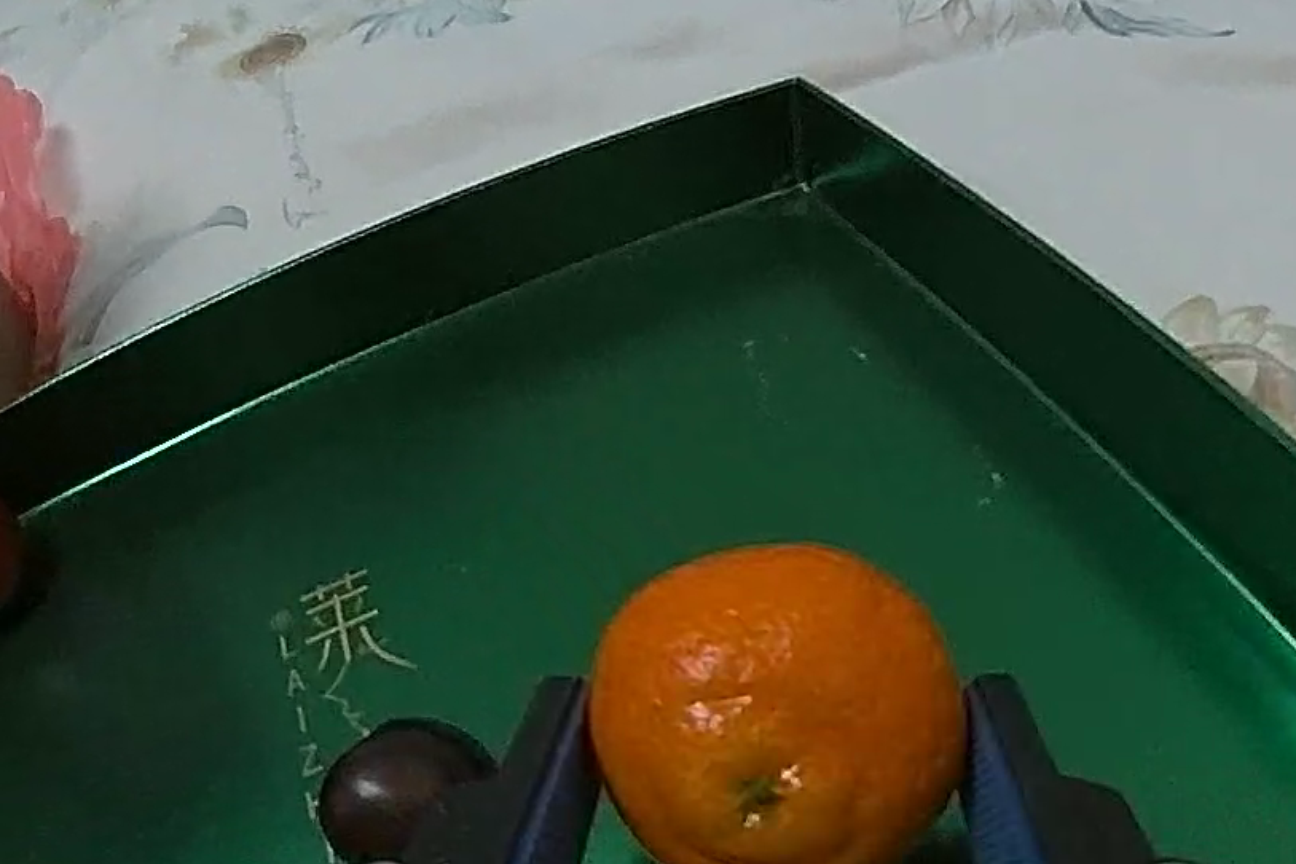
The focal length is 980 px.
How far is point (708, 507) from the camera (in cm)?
18.3
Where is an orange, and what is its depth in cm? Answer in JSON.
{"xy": [772, 695], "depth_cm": 9.7}
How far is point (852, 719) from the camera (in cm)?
9.7
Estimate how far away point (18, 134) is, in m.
0.312
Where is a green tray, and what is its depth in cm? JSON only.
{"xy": [383, 479], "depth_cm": 19.8}
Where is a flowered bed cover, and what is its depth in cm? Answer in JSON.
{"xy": [1277, 26], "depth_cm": 27.9}
